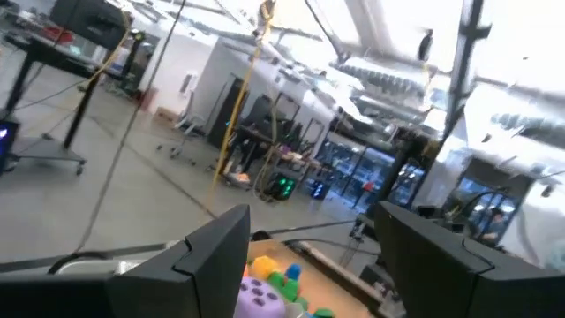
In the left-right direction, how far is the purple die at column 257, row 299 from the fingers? 1.9 inches to the left
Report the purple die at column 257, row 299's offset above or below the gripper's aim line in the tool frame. 9.8 inches down
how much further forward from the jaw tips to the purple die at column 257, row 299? 7.9 inches
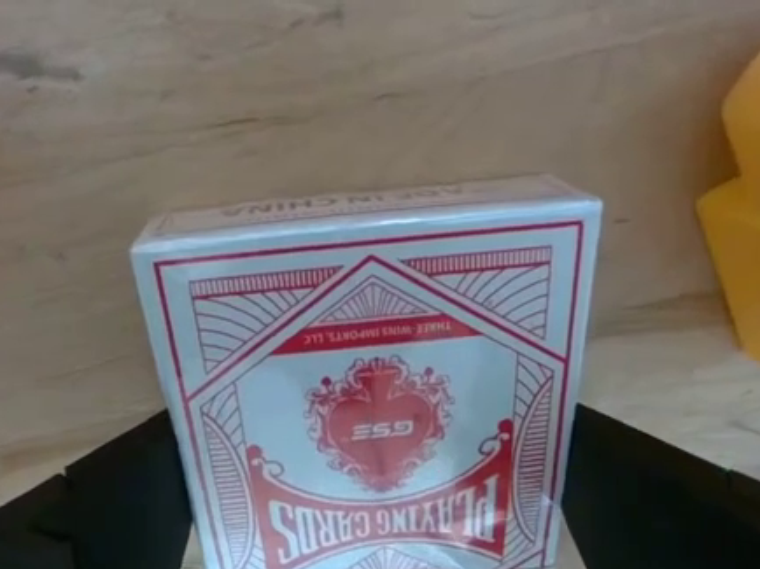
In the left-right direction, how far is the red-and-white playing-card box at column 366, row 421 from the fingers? 0.1 inches to the left
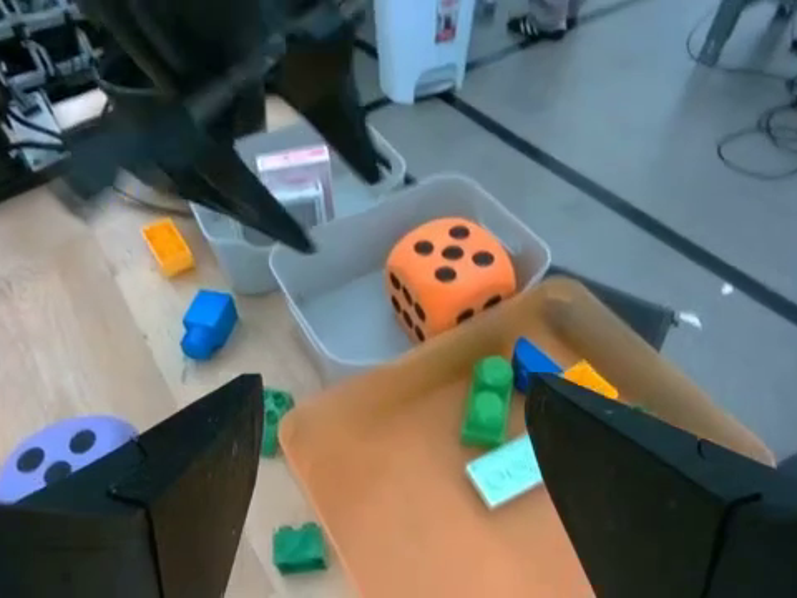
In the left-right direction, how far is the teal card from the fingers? 4.1 inches to the right
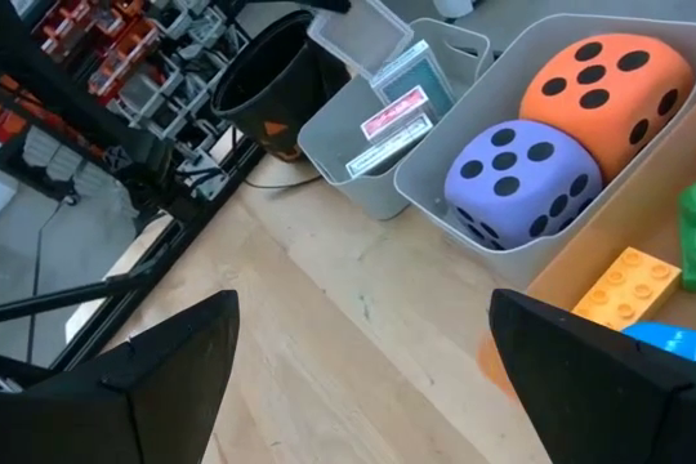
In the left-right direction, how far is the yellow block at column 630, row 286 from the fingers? 7.1 inches to the right
